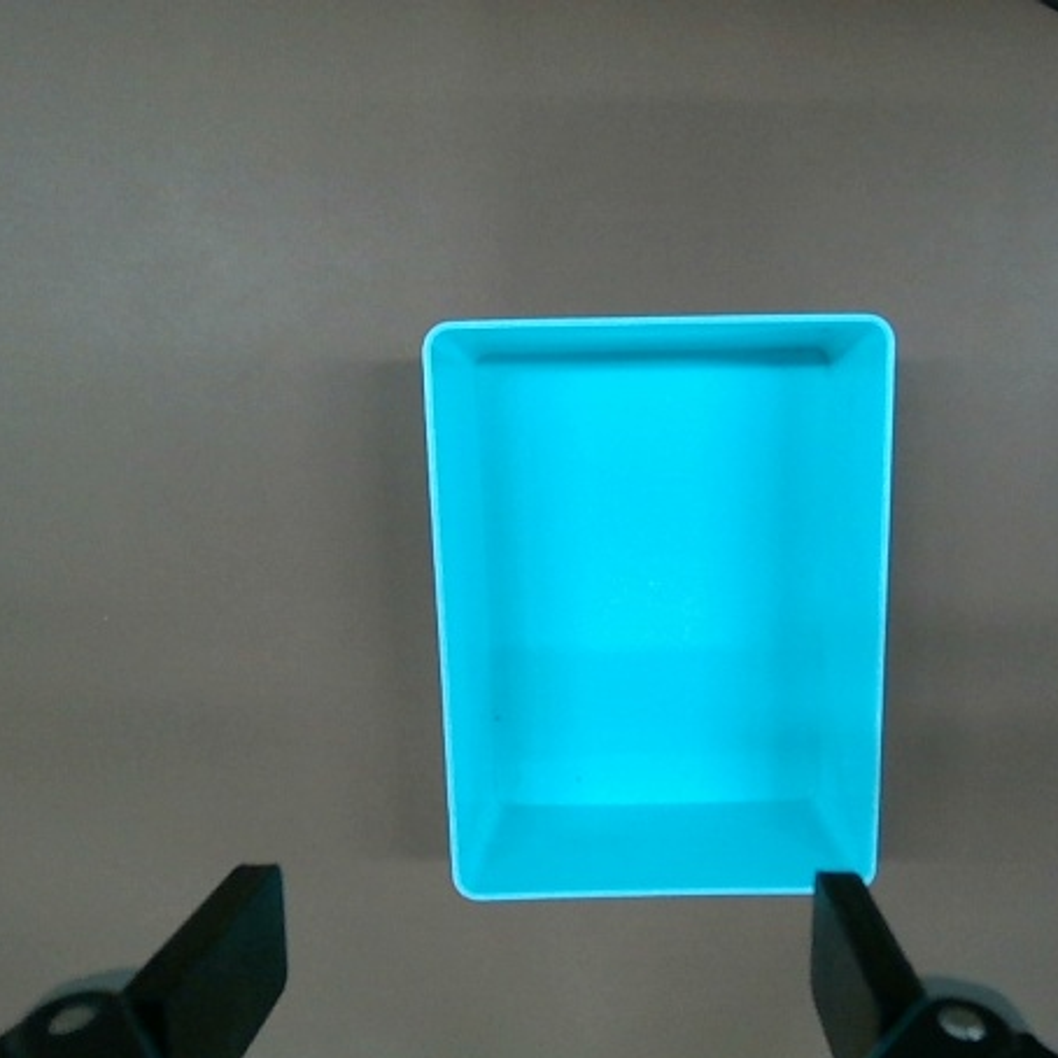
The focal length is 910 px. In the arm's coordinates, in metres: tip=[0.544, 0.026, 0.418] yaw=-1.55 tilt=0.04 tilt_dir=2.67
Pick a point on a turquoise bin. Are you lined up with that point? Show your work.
Turquoise bin: pixel (660, 490)
Where the gripper would land: (605, 559)
Gap right in the image ~ 0.036 m
Gap up in the image ~ 0.043 m
Image right, in the arm's axes = (cos(yaw), sin(yaw)) = (cos(-1.55), sin(-1.55)) = (0.021, -1.000)
Image up, in the arm's axes = (-sin(yaw), cos(yaw)) = (1.000, 0.021)
Move = gap right * image right + gap up * image up = 0.036 * (0.021, -1.000) + 0.043 * (1.000, 0.021) = (0.044, -0.035) m
Target = tip + move = (0.544, 0.026) + (0.044, -0.035) = (0.588, -0.009) m
Length of the move = sqrt(0.044**2 + (-0.035)**2) = 0.056 m
Lined up (within 0.02 m)? 0.056 >= 0.02, so no
